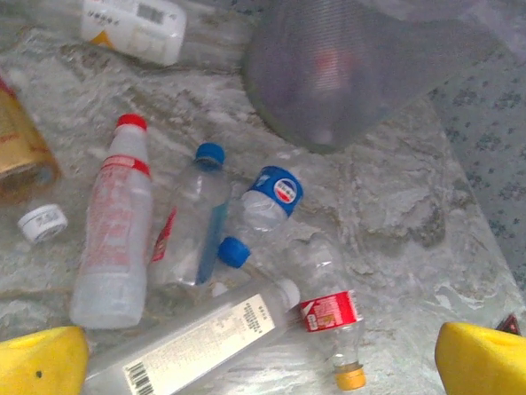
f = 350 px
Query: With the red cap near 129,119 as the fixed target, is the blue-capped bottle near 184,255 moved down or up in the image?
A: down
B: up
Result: B
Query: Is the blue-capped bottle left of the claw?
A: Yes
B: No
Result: A
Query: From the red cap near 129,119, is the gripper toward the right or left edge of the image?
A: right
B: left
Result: A
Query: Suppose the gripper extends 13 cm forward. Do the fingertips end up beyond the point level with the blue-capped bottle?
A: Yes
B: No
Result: B
